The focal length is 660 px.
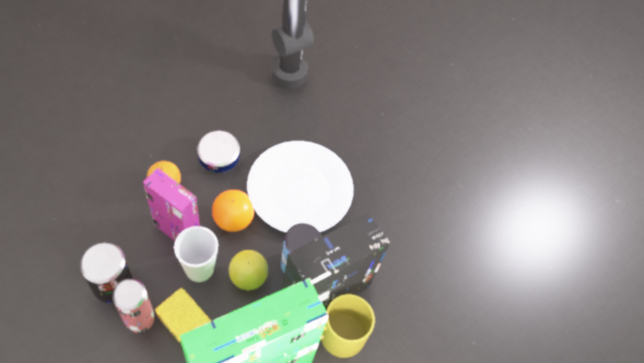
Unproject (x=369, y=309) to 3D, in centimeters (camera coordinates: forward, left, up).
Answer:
(113.0, -7.8, -21.6)

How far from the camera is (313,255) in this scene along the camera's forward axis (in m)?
1.042

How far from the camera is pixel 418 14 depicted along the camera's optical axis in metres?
1.599

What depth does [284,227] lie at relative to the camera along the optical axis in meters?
1.267

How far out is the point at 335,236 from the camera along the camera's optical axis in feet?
3.482

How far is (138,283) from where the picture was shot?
1.062 m

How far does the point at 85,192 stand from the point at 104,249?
0.214 metres

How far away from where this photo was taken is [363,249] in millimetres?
1056

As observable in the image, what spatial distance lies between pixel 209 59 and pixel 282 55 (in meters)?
0.206

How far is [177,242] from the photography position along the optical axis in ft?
3.737

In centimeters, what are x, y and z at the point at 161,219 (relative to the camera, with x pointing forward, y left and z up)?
(120.0, 29.6, -7.0)

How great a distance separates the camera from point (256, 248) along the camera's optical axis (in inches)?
49.54

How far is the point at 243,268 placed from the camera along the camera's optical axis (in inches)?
46.01

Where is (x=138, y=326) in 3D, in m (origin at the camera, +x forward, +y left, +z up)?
(1.120, 0.315, -0.248)
